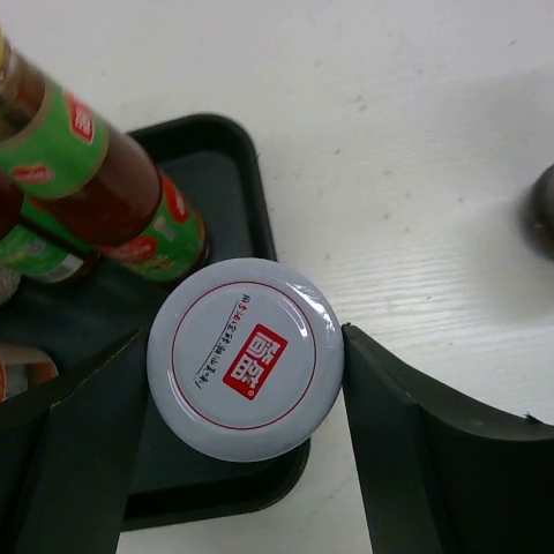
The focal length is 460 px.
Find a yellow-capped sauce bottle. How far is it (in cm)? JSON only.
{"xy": [85, 172], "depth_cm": 17.2}
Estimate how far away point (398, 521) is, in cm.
8.8
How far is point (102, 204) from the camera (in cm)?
18.8
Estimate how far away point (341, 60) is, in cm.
31.6
